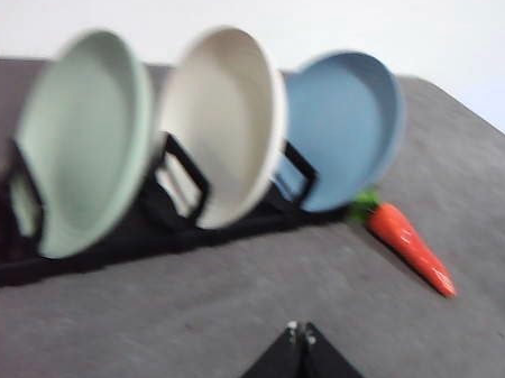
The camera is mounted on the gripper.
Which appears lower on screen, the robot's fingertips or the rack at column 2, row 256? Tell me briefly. In the picture, the robot's fingertips appear lower than the rack at column 2, row 256.
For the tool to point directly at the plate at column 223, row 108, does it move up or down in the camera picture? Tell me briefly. Shift up.
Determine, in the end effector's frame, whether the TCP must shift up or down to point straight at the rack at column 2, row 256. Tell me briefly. You'd move down.
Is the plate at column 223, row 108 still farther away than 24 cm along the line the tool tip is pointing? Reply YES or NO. YES
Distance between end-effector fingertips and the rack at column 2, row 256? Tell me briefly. I estimate 38.1 cm.
